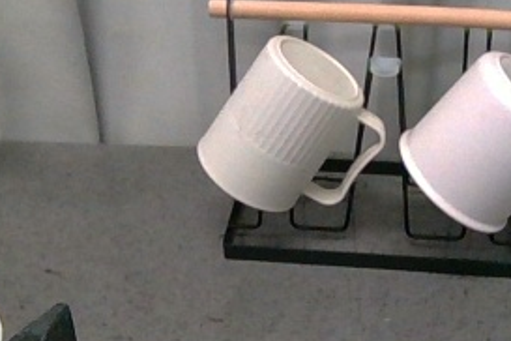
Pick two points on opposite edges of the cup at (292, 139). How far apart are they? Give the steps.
Actual span ~ 11.4 cm
Endpoints: (247, 204), (343, 68)
Span in the image = sqrt((343 - 247)**2 + (204 - 68)**2) = 166 px
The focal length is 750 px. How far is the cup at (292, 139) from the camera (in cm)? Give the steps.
Distance = focal length * actual span / span in the image = 750 * 11.4 / 166 = 51.5 cm
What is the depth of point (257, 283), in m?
0.536
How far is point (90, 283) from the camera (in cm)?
53.6
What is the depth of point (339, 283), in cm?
53.6
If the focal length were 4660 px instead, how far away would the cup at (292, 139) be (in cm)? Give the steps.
Distance = focal length * actual span / span in the image = 4660 * 11.4 / 166 = 320.0 cm
